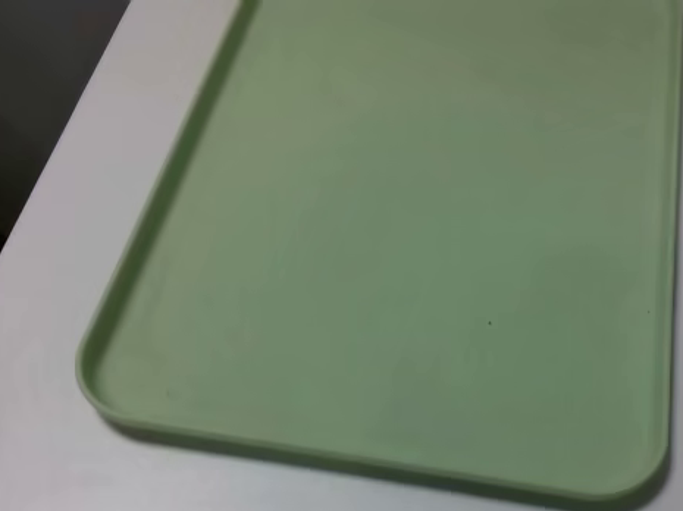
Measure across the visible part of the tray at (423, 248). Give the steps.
Physical size ≈ 27.2 cm
Opposite edges: (134, 237), (676, 257)
Apparent size = √((676 − 134)² + (257 − 237)²) = 542 px
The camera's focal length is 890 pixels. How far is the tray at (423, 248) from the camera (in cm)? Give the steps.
Distance = focal length × physical size ÷ apparent size = 890 × 27.2 ÷ 542 = 44.7 cm
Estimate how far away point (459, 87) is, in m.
0.523
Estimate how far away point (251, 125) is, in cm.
49.8
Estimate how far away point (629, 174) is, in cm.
49.0
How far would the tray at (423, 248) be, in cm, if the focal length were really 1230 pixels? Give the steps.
Distance = focal length × physical size ÷ apparent size = 1230 × 27.2 ÷ 542 = 61.7 cm
